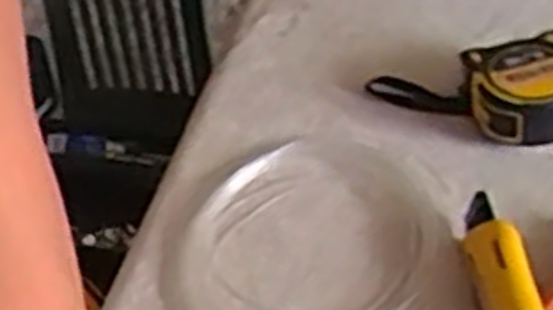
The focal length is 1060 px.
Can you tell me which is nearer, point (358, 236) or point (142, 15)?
point (358, 236)

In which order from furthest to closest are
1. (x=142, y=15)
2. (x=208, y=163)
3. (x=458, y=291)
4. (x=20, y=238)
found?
(x=142, y=15)
(x=208, y=163)
(x=458, y=291)
(x=20, y=238)

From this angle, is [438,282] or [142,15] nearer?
[438,282]

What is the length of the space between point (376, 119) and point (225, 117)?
3.72 inches

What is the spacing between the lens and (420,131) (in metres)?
0.652

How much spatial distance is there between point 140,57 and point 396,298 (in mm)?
664

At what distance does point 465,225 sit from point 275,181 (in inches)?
4.41

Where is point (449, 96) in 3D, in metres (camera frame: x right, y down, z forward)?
(0.108, -0.037, 0.663)

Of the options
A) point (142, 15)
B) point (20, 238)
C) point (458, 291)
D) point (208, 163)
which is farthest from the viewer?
point (142, 15)

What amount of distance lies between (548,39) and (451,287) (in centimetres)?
17.4

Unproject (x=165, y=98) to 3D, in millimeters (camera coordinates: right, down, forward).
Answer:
(-124, -63, 1184)

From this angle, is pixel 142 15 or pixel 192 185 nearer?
pixel 192 185

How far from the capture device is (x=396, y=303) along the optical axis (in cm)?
55.4

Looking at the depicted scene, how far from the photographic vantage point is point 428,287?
1.865ft

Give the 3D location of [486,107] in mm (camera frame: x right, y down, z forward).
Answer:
(125, -28, 627)

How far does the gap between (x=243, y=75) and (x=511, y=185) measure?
0.198 meters

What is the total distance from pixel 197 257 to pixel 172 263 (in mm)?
14

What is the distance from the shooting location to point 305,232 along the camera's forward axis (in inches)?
23.53

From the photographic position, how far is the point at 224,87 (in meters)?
0.696

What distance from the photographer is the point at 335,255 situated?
0.584m

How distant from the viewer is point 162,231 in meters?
0.588

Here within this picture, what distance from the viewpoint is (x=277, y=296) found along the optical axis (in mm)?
567

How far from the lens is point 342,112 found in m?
0.666
